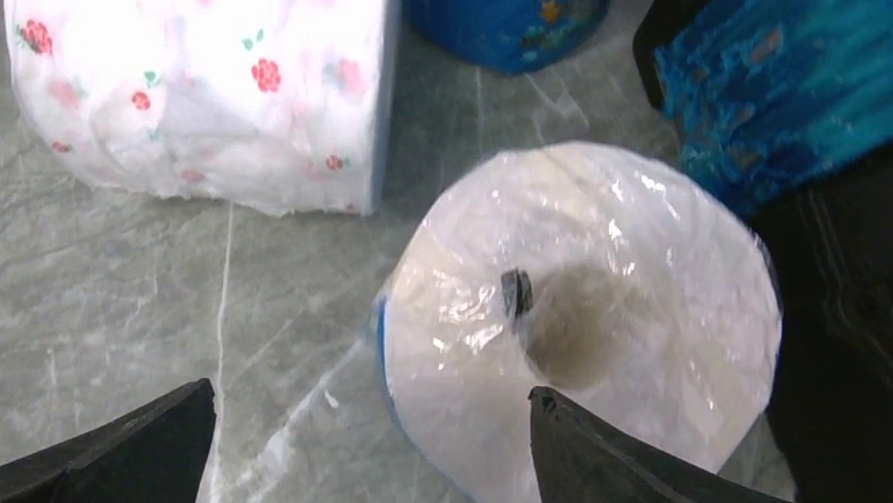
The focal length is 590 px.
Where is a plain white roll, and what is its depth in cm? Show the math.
Location: (644, 333)
Endpoints: (388, 386), (765, 260)
Span in pixels = sqrt((765 - 388)^2 + (386 - 260)^2) = 397 px
Real span: about 11.2 cm
Depth = focal length * real span / span in pixels = 590 * 11.2 / 397 = 16.6 cm
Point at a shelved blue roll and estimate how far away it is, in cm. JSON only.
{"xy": [513, 34], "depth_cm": 25.0}
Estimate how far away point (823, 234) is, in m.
0.161
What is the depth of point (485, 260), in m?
0.163
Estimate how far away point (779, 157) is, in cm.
16.9
